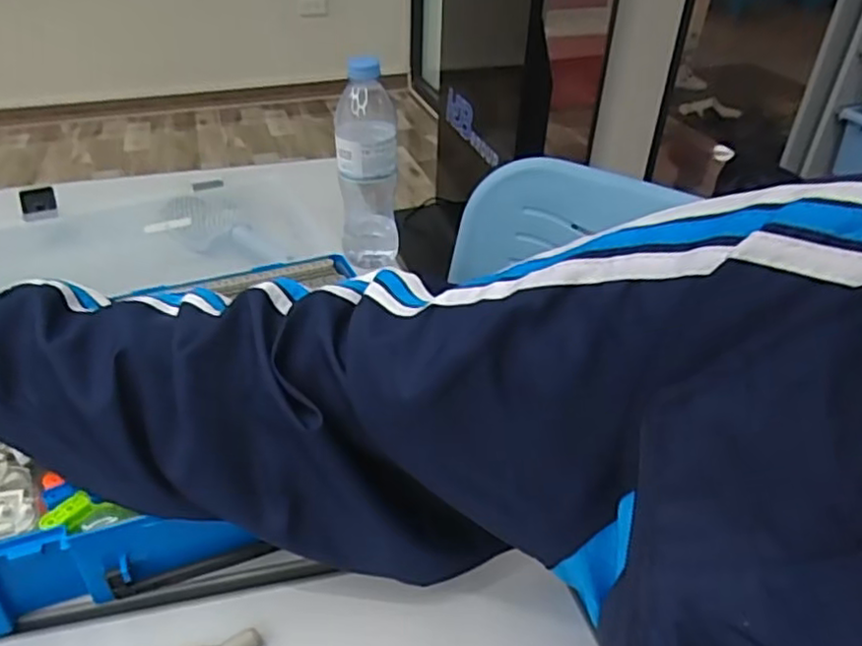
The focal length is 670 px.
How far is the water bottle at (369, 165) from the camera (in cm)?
70.8
